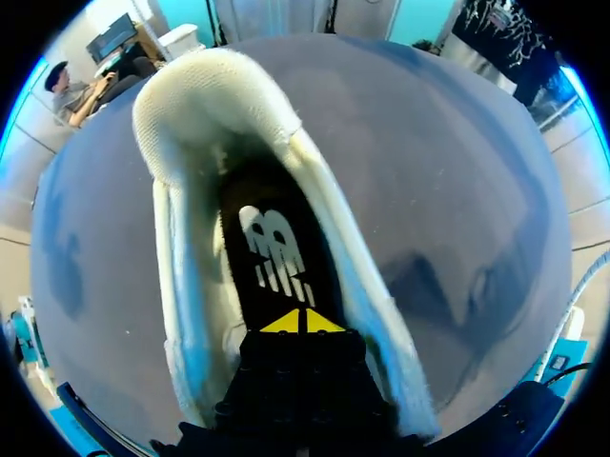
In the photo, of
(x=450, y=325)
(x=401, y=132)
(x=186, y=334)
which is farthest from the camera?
(x=401, y=132)

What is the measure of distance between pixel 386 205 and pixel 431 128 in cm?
12.1

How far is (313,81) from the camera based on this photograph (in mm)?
177

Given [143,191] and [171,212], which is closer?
[171,212]

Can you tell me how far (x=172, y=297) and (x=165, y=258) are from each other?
0.050ft

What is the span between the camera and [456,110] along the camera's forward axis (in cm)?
17.8

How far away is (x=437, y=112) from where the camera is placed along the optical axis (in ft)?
0.572

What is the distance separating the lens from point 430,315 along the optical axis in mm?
137

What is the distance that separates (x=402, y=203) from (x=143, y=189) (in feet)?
0.809

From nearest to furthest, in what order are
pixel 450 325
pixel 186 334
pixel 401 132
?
1. pixel 186 334
2. pixel 450 325
3. pixel 401 132

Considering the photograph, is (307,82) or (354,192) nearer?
(354,192)

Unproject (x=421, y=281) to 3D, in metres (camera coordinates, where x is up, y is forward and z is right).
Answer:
(-0.040, 0.142, 0.097)

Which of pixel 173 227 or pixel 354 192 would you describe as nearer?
pixel 173 227

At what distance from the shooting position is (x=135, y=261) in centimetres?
14.2

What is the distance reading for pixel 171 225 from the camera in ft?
0.221

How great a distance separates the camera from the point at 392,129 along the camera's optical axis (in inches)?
6.53

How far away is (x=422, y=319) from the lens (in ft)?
0.448

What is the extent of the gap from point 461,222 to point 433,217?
0.039 meters

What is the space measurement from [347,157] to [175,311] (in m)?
0.160

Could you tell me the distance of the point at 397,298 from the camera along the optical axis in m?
0.140

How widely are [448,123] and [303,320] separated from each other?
0.263 meters

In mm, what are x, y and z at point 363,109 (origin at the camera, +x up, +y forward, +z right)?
(125, 170, 61)

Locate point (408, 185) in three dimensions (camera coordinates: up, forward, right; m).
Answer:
(0.042, 0.156, 0.091)
